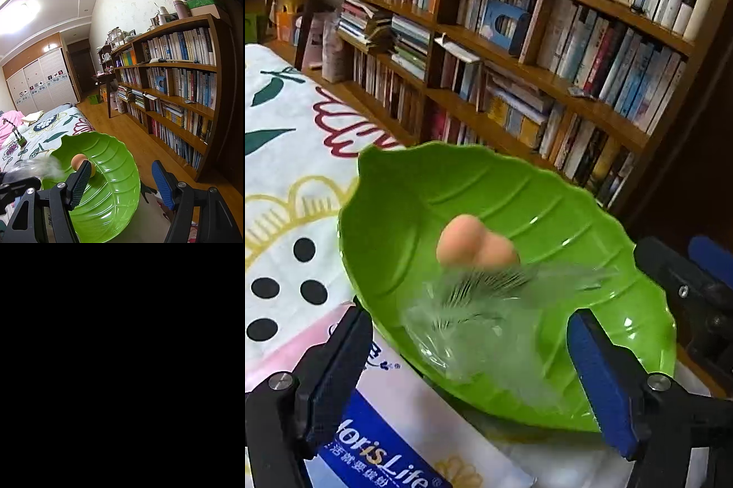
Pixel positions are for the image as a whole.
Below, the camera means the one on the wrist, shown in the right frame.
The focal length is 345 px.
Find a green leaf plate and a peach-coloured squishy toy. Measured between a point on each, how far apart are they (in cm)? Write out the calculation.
Green leaf plate: pixel (411, 200), depth ≈ 24.6 cm
Peach-coloured squishy toy: pixel (476, 246), depth ≈ 21.3 cm
Gap in the image plane ≈ 5.5 cm
Depth gap = 24.6 - 21.3 = 3.3 cm
Straight-line distance = √(gap in the image plane² + depth gap²) = √(5.5² + 3.3²) = 6.4 cm
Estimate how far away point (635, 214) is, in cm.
100.1
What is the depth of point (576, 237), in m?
0.25
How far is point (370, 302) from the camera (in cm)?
16.7
